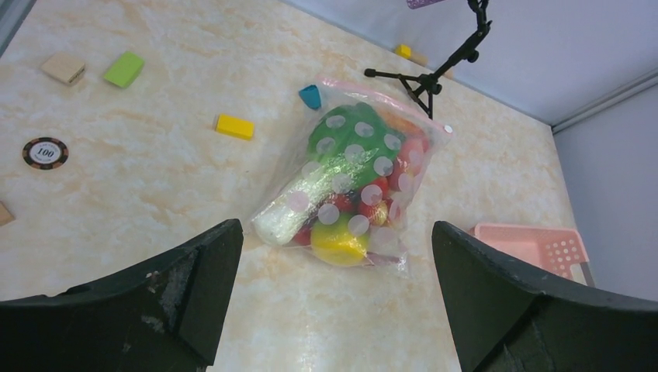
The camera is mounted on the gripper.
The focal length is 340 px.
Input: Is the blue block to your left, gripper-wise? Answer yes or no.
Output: Yes.
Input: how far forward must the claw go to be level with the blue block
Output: 39.6 cm.
